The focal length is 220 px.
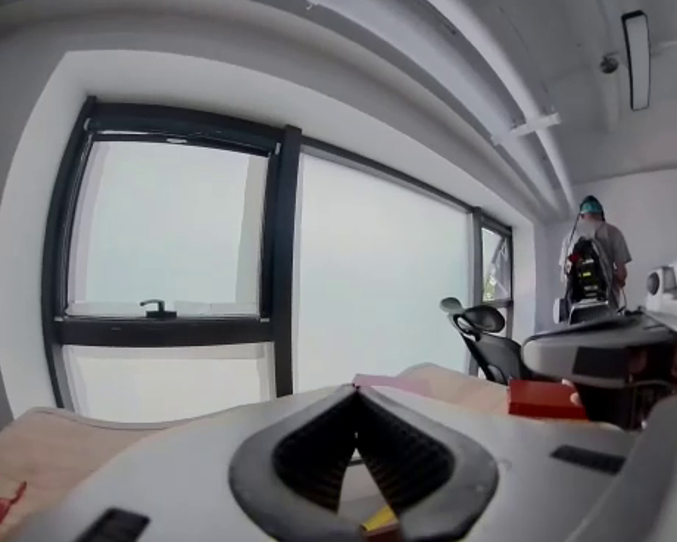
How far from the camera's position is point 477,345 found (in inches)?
38.50

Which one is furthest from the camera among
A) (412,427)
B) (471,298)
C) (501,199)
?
(471,298)

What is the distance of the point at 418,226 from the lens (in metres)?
1.461

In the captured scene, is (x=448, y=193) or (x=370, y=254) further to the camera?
(x=448, y=193)

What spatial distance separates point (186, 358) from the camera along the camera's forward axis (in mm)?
755

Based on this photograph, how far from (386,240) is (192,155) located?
1.082 metres

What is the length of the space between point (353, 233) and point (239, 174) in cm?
63.6

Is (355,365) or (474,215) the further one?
(474,215)

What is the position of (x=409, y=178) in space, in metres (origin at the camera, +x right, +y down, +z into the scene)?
(0.458, -0.603, 1.344)

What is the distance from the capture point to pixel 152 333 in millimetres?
673

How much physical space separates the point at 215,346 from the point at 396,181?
133.5 cm

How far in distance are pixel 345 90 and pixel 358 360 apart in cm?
130.2

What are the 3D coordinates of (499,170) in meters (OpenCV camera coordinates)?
(1.323, -0.851, 1.495)

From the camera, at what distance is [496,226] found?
2021mm

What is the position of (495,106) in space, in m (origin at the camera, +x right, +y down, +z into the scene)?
(0.820, -0.889, 0.869)

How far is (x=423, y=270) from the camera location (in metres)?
1.467

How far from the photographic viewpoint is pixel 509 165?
1.395 metres

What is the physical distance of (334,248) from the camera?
3.717 feet

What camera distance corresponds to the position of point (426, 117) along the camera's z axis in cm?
101.9

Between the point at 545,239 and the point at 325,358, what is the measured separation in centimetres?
311.2

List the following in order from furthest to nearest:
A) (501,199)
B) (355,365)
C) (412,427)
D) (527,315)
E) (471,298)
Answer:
(527,315) → (471,298) → (501,199) → (355,365) → (412,427)

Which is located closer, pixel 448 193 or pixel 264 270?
pixel 264 270

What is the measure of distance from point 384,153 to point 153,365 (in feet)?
4.802
